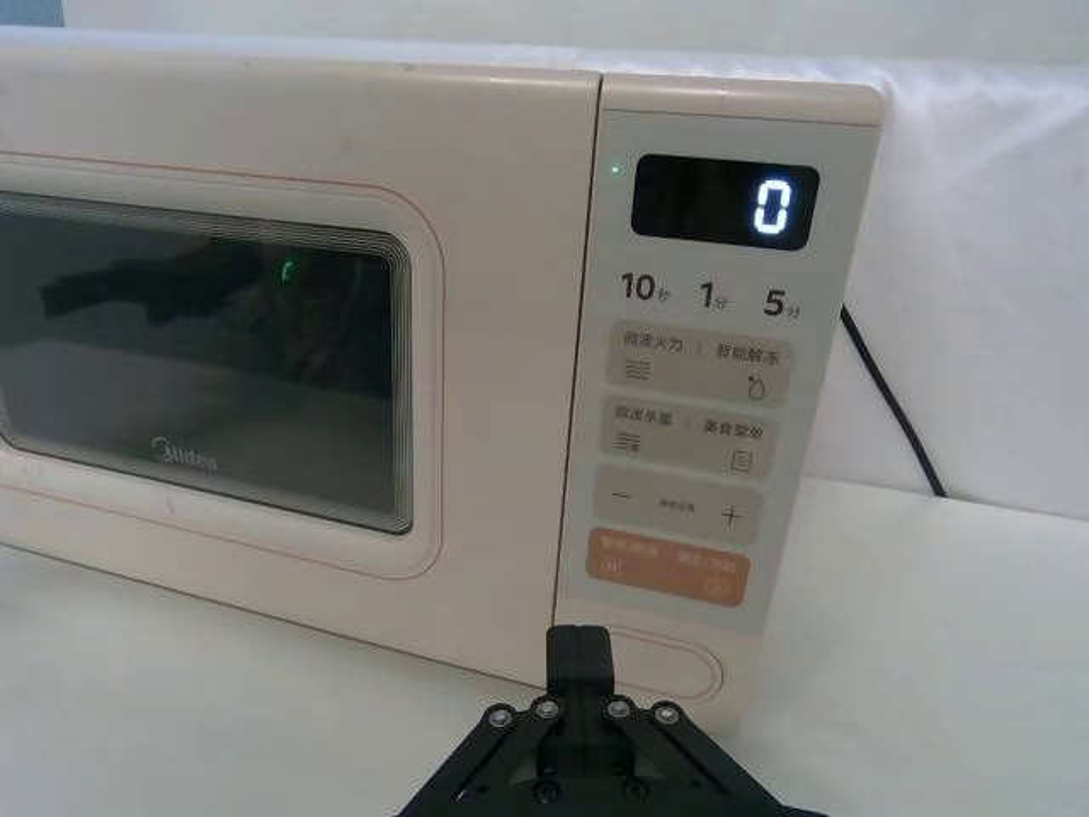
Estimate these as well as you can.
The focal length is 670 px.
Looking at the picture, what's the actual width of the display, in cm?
2.4 cm

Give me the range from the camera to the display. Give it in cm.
20.0 cm

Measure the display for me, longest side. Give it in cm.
5.3 cm

